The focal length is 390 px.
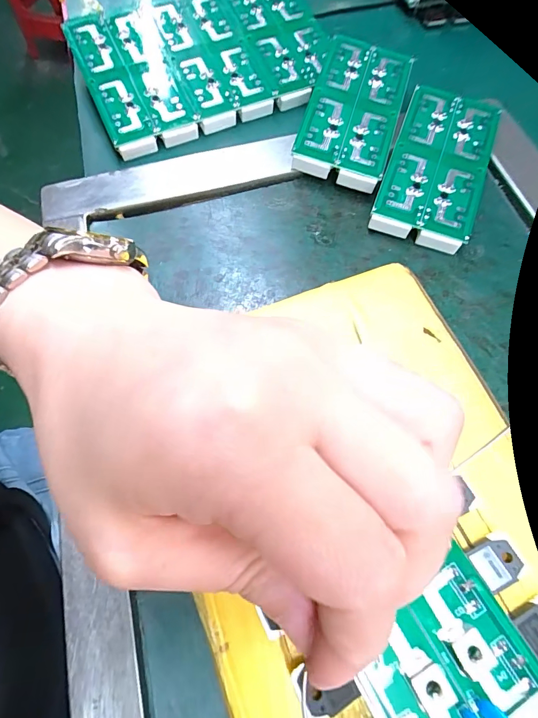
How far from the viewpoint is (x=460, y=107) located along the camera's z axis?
239 millimetres

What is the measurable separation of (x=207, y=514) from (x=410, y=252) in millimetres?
193

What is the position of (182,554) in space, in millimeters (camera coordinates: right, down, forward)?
(-20, 46, 91)

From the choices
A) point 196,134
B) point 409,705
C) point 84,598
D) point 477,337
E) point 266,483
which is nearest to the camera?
point 266,483

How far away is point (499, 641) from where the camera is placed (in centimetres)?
12.6

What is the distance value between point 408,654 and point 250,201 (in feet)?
0.73

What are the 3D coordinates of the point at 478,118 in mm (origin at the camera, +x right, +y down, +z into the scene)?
(129, -147, 238)

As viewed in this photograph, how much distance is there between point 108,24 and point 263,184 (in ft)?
0.52

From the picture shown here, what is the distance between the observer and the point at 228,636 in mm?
135

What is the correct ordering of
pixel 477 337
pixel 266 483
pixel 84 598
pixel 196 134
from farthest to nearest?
pixel 196 134
pixel 477 337
pixel 84 598
pixel 266 483

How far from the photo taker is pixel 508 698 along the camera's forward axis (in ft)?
0.39

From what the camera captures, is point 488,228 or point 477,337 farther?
point 488,228

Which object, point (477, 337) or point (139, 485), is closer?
point (139, 485)

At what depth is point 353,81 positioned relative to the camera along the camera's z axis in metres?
0.24

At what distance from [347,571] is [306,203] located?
207mm

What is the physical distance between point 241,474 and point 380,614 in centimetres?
3.9

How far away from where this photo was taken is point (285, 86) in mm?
254

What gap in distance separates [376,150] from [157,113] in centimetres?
13.6

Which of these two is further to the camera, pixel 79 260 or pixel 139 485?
pixel 79 260

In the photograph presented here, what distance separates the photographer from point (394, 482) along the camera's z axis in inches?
3.30

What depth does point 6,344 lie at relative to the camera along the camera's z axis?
11.8cm

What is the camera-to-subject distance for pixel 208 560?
0.09 metres

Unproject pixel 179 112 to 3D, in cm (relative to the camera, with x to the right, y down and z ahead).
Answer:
(-5.5, -15.2, 23.9)
